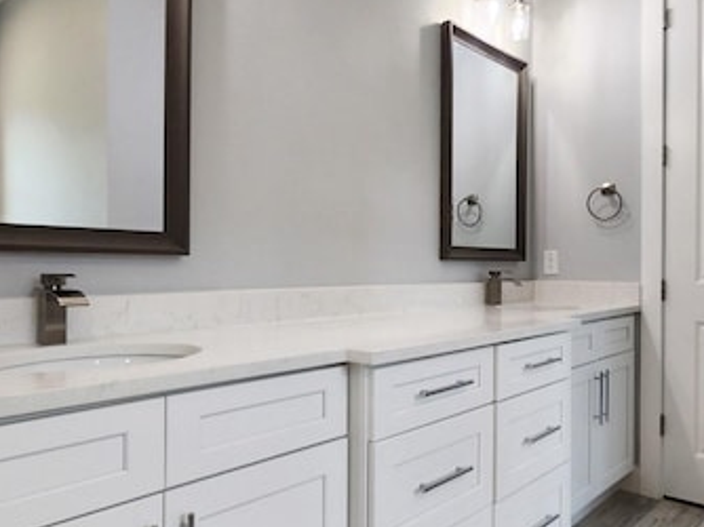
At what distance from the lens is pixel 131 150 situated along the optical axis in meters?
1.50

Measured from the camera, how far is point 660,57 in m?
2.62

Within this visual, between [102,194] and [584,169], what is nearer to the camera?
[102,194]

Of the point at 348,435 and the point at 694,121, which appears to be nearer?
the point at 348,435

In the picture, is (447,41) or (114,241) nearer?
(114,241)

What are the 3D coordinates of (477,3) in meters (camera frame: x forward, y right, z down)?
(2.67, 0.56, -1.16)

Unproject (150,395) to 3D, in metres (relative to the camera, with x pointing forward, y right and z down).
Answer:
(0.98, -0.32, 0.21)

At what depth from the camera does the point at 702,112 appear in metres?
2.51

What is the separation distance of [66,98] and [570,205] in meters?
2.29

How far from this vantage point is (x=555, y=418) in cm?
190

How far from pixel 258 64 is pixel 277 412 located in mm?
1088

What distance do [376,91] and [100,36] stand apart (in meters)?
1.00

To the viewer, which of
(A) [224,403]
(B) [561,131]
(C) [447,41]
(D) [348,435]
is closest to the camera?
(A) [224,403]

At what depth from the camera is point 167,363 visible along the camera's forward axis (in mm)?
1100

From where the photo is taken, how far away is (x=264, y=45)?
71.1 inches

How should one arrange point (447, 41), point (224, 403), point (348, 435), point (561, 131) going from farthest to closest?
point (561, 131), point (447, 41), point (348, 435), point (224, 403)

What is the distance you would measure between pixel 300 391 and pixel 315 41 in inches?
48.7

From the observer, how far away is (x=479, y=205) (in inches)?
104

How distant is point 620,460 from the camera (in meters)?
2.55

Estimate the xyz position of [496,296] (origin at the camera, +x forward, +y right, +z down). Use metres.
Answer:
(2.61, 0.63, 0.14)

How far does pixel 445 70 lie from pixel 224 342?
160cm

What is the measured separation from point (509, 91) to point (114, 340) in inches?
85.5

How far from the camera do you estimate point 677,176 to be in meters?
2.58
